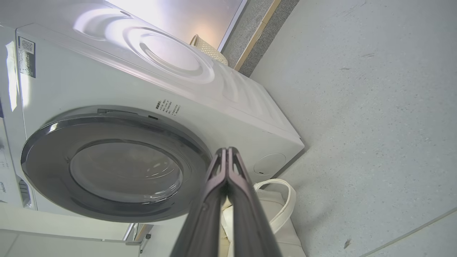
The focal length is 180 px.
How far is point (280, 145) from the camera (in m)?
0.549
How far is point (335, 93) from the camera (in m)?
0.574
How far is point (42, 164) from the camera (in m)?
0.412
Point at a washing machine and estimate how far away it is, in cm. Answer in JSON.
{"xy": [124, 106], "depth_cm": 38.3}
